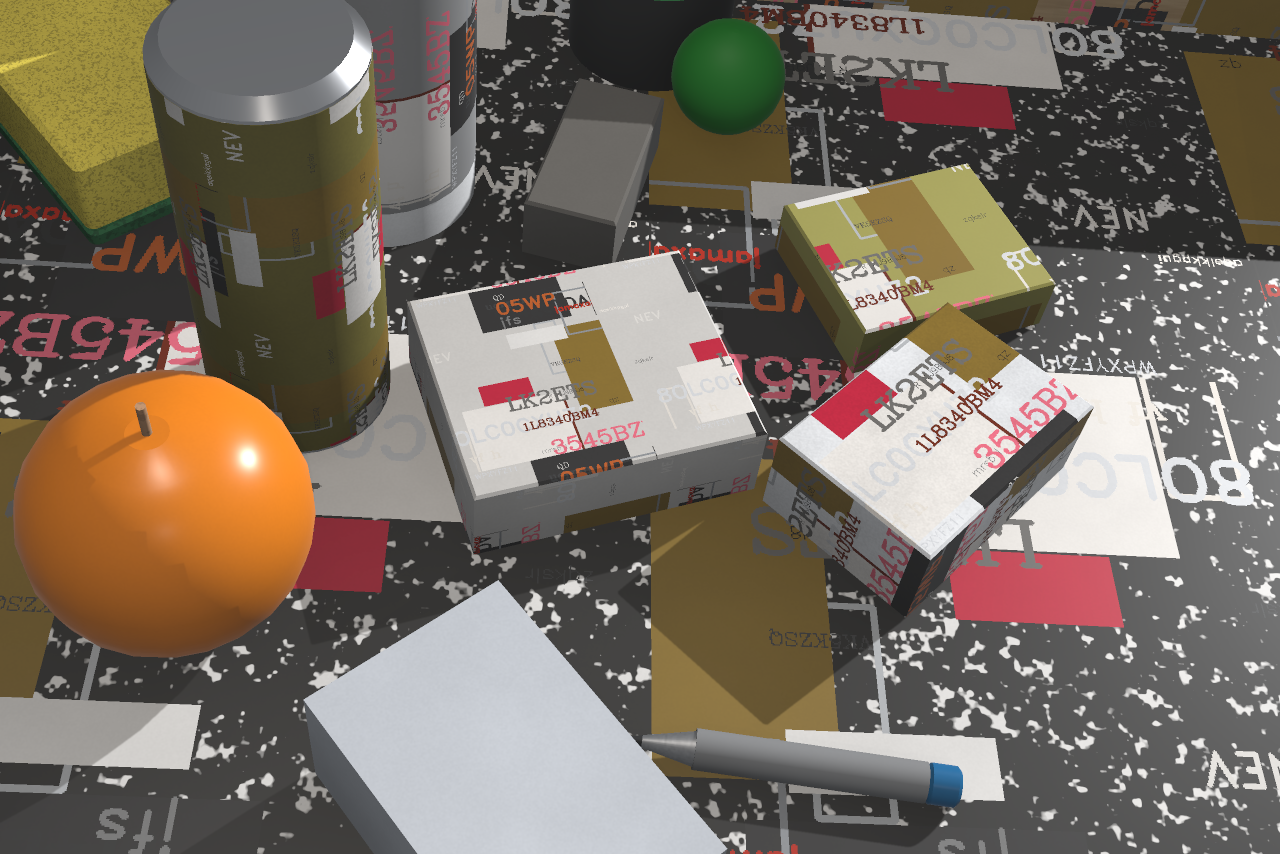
Input: distance camera the block at [592, 175]
No need to be exact.
Output: Around 51 centimeters.
Input: In terms of distance from the camera, does the surface at [557, 145] exceed the surface at [870, 793]? (Y/N)
Output: Y
Input: From this vantage point, how far off is the surface at [412, 605]? No need to be exact.
Output: The camera is 43 centimeters from the surface at [412, 605].
Input: Depth to the box at [910, 260], please. No need to be exact.
Output: Depth: 50 centimeters.
Input: Camera-to-surface at [541, 191] range? No need to be exact.
Output: About 50 centimeters.
Input: Give me the range from the camera to the surface at [652, 510]. No need to be exact.
Output: 46 centimeters.
